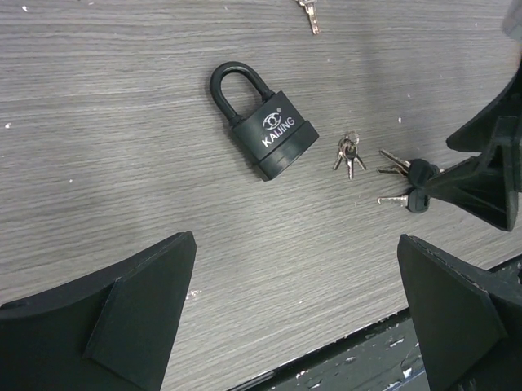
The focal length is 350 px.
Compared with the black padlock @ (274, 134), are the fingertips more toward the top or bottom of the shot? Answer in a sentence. The fingertips are closer to the bottom edge than the black padlock @ (274, 134).
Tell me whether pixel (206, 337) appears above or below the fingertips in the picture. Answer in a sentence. In the picture, pixel (206, 337) is below the fingertips.
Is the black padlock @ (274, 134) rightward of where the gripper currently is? no
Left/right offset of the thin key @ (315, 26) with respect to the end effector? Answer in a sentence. To be in line with the thin key @ (315, 26), the fingertips should slide 0.6 inches to the right.
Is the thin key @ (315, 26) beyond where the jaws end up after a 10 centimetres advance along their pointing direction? yes
